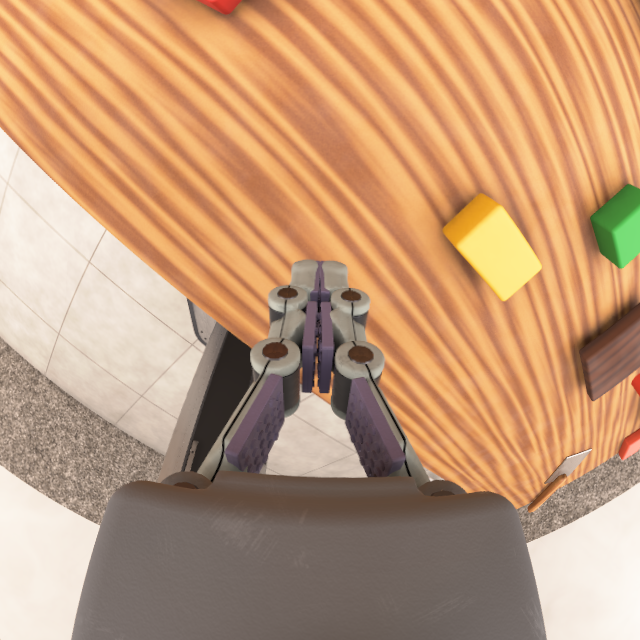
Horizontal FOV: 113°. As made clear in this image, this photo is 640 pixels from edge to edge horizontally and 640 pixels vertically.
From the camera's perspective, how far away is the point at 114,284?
1.195m

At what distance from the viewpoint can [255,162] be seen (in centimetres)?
21.6

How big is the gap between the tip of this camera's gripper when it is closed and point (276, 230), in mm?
130

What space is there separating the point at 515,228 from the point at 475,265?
4.3cm

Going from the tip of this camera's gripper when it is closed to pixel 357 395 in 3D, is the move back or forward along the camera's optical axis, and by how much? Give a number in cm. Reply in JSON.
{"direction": "back", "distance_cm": 5.4}

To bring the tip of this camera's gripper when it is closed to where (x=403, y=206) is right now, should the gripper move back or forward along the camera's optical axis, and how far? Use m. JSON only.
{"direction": "forward", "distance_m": 0.096}

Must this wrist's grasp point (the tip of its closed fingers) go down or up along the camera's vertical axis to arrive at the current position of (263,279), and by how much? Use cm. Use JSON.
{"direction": "up", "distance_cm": 2.6}

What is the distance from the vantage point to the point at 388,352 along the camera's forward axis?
0.325 m

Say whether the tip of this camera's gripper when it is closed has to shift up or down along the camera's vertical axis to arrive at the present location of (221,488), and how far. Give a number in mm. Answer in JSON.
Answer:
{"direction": "down", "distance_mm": 39}

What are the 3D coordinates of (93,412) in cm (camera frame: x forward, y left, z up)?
(177.6, 154.4, -63.1)

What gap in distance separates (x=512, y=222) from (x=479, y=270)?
1.79 inches

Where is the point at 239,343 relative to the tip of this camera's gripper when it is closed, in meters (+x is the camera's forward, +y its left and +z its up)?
(0.724, 0.219, -0.073)

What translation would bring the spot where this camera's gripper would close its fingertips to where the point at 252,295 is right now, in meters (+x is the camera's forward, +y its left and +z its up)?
(0.146, 0.060, 0.013)

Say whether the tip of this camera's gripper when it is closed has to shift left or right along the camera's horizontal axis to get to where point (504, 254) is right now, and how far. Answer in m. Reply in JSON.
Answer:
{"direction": "right", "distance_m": 0.140}

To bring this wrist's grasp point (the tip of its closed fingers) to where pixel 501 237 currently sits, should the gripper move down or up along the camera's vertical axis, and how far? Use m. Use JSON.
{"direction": "up", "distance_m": 0.052}

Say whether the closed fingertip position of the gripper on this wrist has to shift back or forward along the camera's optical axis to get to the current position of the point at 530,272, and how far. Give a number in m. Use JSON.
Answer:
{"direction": "forward", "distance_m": 0.083}

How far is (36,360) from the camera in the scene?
151.2 cm

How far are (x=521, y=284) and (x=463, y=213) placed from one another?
0.249ft

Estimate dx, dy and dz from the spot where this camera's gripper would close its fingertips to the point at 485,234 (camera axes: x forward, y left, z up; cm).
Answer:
(6.7, -11.9, 5.3)

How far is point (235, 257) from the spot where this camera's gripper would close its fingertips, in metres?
0.149
